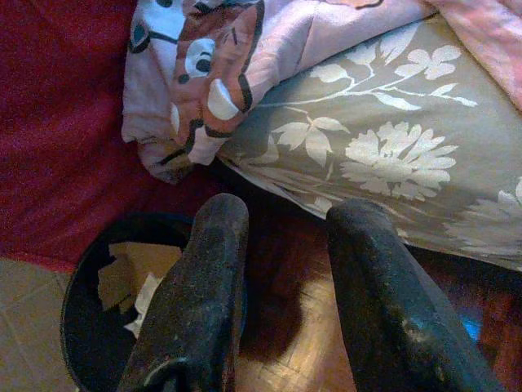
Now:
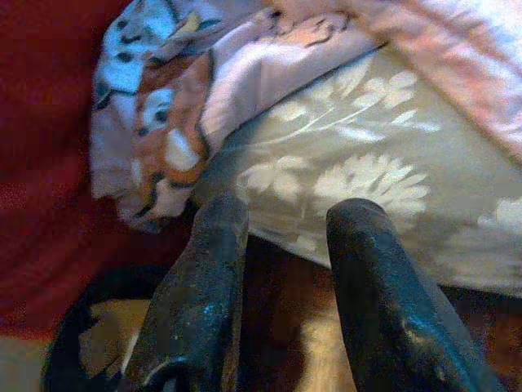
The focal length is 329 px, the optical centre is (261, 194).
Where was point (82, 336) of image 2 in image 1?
[101, 272]
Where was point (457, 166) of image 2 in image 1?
[487, 141]
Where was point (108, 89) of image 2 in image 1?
[147, 32]
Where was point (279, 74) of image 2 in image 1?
[327, 34]
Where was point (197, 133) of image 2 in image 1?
[240, 85]
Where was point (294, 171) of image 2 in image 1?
[328, 132]
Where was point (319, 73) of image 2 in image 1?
[366, 37]
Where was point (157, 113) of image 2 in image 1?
[200, 61]
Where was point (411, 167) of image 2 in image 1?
[443, 138]
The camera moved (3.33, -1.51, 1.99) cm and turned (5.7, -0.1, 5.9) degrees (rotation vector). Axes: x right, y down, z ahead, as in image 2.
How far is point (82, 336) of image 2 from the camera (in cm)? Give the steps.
Match in image 1: (101, 272)
Lens distortion: small
With the camera's turn undone = (101, 272) rotated by (-5.7, 0.1, -5.9) degrees = (107, 324)
Shift in x = 107 − 82 = 25 px
Pixels from centre = 107 − 261 = -154 px
Depth = (focal length × move right − pixels from centre × move ahead) / shift = (329 × 3.33 − (-154) × 1.99) / 25 = (1095.57 − (-306.46)) / 25 = 1402.03 / 25 = 56.1 cm
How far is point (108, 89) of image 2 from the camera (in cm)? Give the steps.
Match in image 1: (147, 32)
Lens distortion: small
With the camera's turn undone = (147, 32) rotated by (-5.7, 0.1, -5.9) degrees = (138, 83)
Shift in x = 138 − 108 = 30 px
Pixels from centre = 138 − 261 = -123 px
Depth = (focal length × move right − pixels from centre × move ahead) / shift = (329 × 3.33 − (-123) × 1.99) / 30 = (1095.57 − (-244.77)) / 30 = 1340.34 / 30 = 44.7 cm
